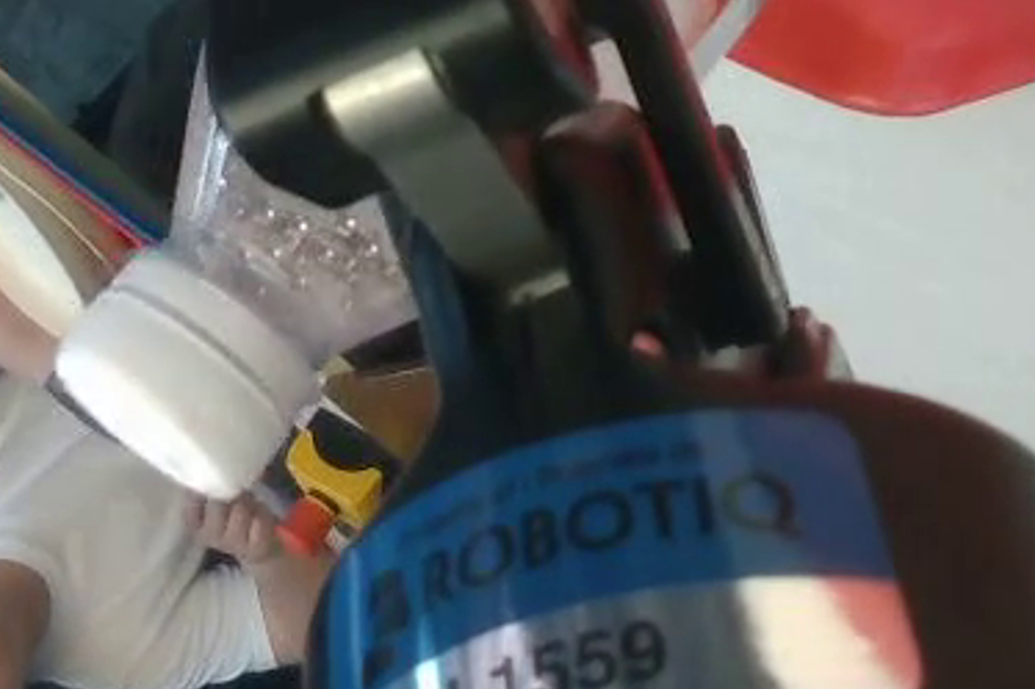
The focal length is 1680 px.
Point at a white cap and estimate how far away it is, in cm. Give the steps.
Location: (170, 361)
Edge pixels: (92, 305), (278, 444)
Apparent size = sqrt((278 - 92)^2 + (444 - 305)^2) = 232 px
Real size ≈ 3.1 cm
Distance from the camera = focal length * real size / apparent size = 1680 * 3.1 / 232 = 22.4 cm
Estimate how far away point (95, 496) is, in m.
1.880
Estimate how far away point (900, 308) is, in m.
0.558
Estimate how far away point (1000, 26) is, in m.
0.413
